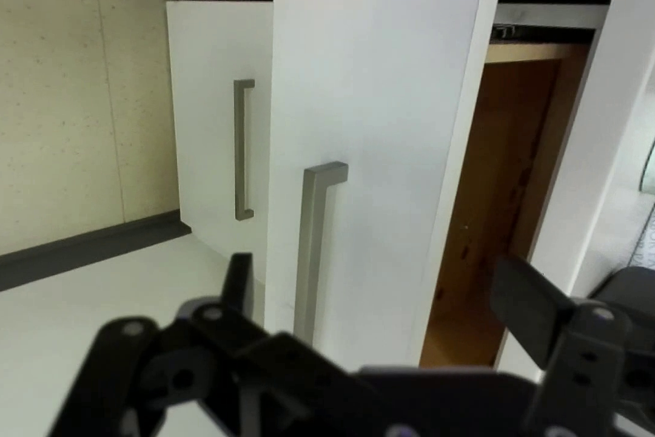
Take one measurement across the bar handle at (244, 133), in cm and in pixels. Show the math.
Physical size ≈ 24.6 cm
Endpoints: (244, 79), (244, 220)
Apparent size = 220 - 79 = 141 px
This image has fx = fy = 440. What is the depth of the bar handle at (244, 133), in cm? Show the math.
Depth = focal length · physical size / apparent size = 440 · 24.6 / 141 = 76.8 cm
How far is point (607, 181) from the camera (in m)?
0.360
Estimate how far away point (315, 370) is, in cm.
8.7
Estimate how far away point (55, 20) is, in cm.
76.1
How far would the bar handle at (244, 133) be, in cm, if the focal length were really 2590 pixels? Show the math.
Depth = focal length · physical size / apparent size = 2590 · 24.6 / 141 = 451.9 cm
